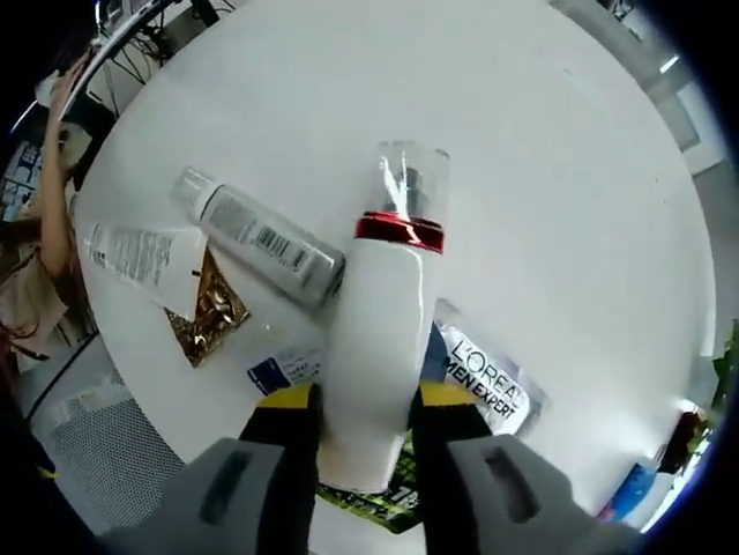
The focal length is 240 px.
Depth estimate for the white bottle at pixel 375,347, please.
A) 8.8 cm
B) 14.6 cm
A)
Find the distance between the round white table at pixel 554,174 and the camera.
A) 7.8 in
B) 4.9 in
B)
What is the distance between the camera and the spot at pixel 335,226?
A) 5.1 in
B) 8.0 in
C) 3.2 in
A)
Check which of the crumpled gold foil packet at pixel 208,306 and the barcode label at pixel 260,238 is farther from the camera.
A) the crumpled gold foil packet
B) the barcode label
A)
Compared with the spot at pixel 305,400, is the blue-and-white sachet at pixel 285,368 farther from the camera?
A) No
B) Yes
B)
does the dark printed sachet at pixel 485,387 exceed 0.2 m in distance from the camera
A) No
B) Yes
A)
